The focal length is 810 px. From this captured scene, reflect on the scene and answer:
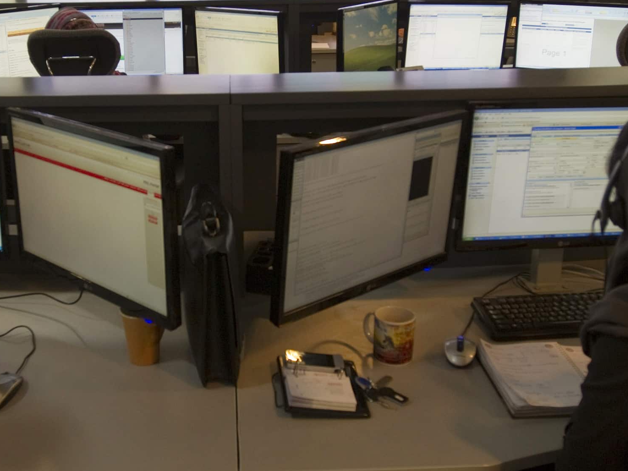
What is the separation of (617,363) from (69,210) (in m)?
0.97

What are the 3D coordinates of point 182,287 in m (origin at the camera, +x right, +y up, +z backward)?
(-0.23, -0.09, -1.42)

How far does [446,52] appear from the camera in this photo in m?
3.60

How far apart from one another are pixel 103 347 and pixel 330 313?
48cm

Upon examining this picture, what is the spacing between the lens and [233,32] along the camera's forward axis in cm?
324

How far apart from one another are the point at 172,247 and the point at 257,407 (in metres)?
0.31

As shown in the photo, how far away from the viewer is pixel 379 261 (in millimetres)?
1642

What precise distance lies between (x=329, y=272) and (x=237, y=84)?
467 millimetres

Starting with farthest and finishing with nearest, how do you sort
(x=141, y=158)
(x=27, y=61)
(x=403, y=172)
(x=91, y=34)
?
(x=27, y=61)
(x=91, y=34)
(x=403, y=172)
(x=141, y=158)

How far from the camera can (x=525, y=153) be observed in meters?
1.71

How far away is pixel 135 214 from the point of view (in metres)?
1.41

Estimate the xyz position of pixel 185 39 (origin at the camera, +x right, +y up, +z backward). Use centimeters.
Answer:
(-56, 85, -342)

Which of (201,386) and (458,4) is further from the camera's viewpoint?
(458,4)

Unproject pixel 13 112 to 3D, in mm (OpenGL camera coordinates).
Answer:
(-591, 242, -1530)

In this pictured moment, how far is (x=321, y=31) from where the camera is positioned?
3.72 meters

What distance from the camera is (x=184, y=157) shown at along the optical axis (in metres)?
1.86

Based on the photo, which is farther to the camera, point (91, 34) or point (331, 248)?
point (91, 34)

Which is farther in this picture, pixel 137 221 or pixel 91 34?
pixel 91 34

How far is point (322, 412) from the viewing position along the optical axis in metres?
1.38

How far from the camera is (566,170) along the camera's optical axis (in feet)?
5.72

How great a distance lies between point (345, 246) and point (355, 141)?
0.71 ft

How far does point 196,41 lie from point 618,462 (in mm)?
2687

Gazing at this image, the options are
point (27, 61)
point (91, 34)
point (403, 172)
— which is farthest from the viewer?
point (27, 61)
